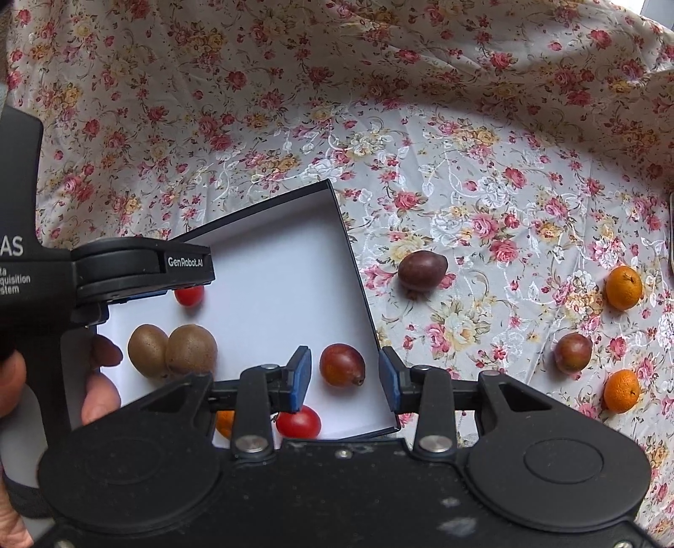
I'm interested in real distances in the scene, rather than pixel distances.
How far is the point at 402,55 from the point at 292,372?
1.146 ft

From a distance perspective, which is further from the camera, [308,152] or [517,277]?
[308,152]

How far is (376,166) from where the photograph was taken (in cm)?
31.7

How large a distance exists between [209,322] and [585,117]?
1.607 feet

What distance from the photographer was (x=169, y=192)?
1.197ft

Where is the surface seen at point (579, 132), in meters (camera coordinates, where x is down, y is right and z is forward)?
(-0.179, 0.293, 0.282)

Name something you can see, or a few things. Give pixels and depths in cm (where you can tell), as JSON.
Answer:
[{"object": "red cherry tomato", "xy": [190, 295], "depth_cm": 28.0}, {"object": "dark red plum", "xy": [342, 364], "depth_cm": 23.3}, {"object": "orange fruit", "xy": [225, 422]}, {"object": "dark purple fruit", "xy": [422, 269], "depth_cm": 24.9}]

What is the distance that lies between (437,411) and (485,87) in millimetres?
377

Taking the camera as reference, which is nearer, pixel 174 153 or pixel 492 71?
pixel 492 71

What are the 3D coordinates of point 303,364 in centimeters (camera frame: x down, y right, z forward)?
(3.4, -1.6, 11.6)

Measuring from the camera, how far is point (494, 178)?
292 mm

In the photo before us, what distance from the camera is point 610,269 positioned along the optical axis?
24.0cm

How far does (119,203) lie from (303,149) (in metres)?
0.29

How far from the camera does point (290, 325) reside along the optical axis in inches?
10.88

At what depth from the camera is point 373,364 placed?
0.25 m

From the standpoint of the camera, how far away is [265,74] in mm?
335

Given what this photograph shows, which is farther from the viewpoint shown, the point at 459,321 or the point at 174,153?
the point at 174,153

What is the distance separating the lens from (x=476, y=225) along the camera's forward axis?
28.0 centimetres
